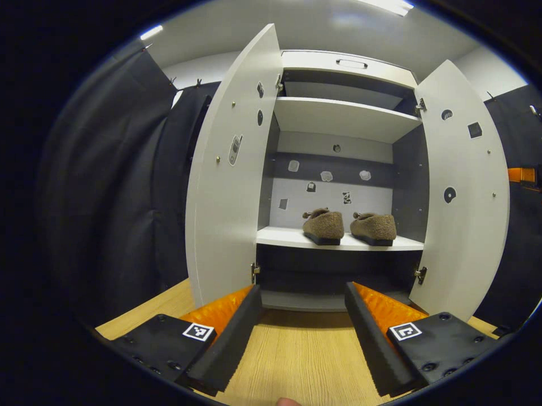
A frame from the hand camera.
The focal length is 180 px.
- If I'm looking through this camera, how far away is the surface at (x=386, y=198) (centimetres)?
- 64.6 cm
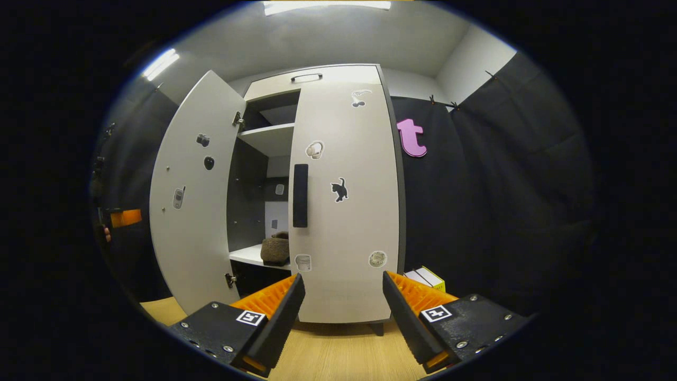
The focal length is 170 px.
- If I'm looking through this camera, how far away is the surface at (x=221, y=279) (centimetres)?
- 35.0 cm
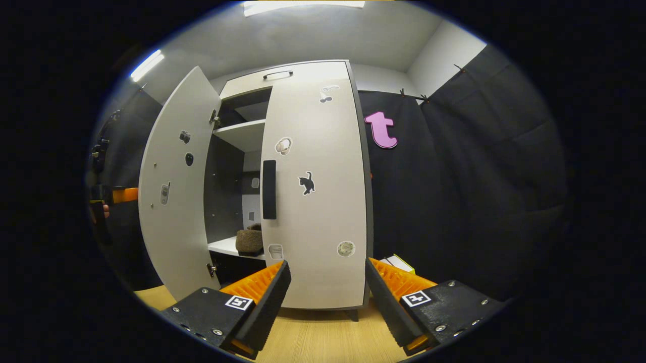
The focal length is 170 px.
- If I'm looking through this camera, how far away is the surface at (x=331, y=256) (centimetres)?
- 34.8 cm
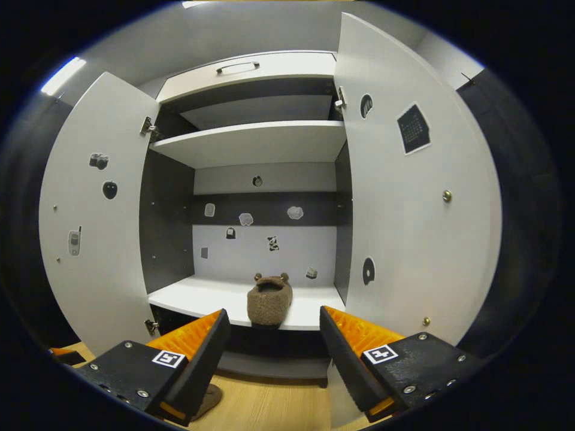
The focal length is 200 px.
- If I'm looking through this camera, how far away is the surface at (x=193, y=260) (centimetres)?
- 62.5 cm
